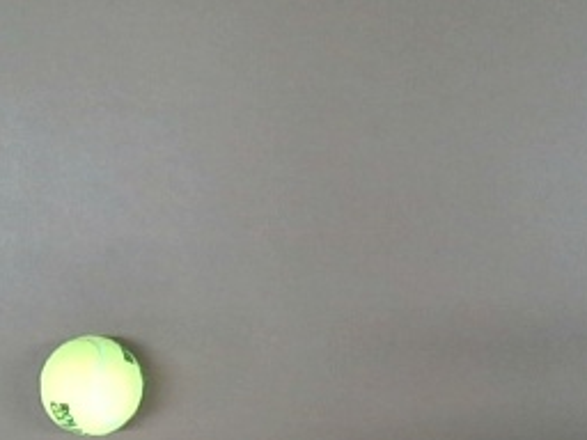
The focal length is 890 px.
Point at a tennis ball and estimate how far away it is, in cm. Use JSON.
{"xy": [92, 383], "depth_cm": 58.0}
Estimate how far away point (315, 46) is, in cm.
61.6
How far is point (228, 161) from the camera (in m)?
0.623
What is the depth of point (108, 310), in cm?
63.3
